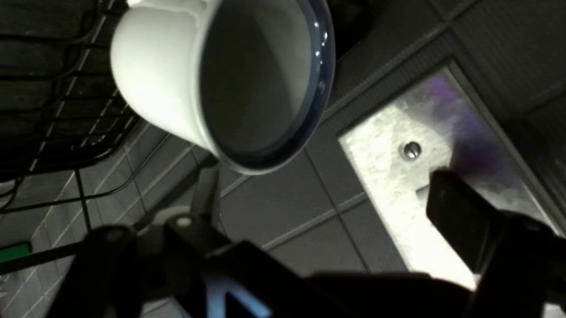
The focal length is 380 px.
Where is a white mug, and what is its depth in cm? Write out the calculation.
Location: (223, 60)
Edge pixels: (115, 31), (328, 99)
Size in pixels = sqrt((328 - 115)^2 + (99 - 31)^2) = 224 px
Real size: about 11.2 cm
Depth = focal length * real size / size in pixels = 380 * 11.2 / 224 = 19.0 cm
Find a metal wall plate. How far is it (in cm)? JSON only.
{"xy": [434, 131], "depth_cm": 16.9}
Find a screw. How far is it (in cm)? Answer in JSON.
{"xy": [411, 149], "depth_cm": 17.6}
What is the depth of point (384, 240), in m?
0.19
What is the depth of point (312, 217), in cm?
22.5
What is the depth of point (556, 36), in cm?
13.9
